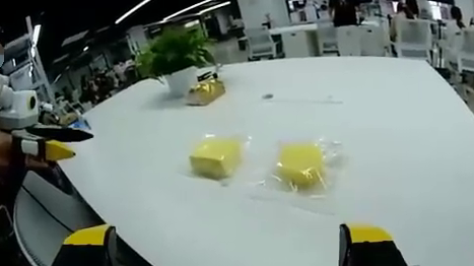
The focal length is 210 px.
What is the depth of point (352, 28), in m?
2.226
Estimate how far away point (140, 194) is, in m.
0.425
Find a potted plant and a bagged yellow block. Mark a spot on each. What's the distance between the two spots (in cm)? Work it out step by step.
Potted plant: pixel (175, 56), depth ~ 86.6 cm
Bagged yellow block: pixel (215, 158), depth ~ 39.8 cm
Gap in the image plane ~ 43.4 cm
Depth gap = 86.6 - 39.8 = 46.8 cm
Total distance = sqrt(gap in the image plane**2 + depth gap**2) = sqrt(43.4**2 + 46.8**2) = 63.8 cm
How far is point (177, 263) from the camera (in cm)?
26.0
